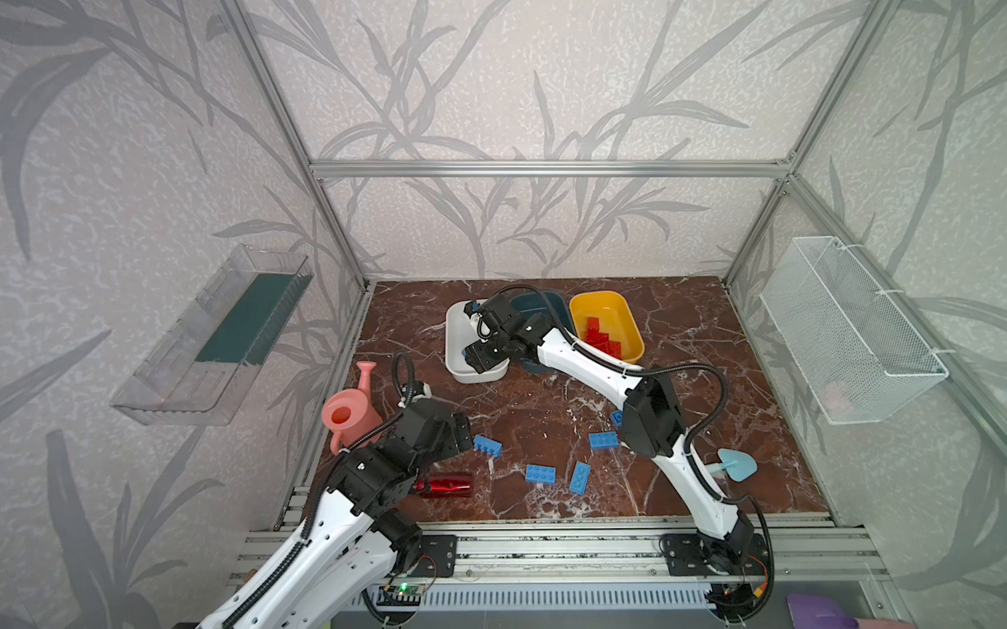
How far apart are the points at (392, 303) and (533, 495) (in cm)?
69.6
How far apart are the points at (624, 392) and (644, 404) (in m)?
0.034
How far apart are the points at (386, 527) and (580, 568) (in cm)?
37.2
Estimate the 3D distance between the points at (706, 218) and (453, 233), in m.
0.734
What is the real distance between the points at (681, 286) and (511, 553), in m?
0.895
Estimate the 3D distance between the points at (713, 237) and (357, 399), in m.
1.062
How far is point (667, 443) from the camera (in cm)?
59.6
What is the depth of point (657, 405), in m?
0.617
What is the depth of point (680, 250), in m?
1.195
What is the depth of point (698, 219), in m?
1.110
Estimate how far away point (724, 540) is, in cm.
63.7
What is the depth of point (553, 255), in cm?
120.6
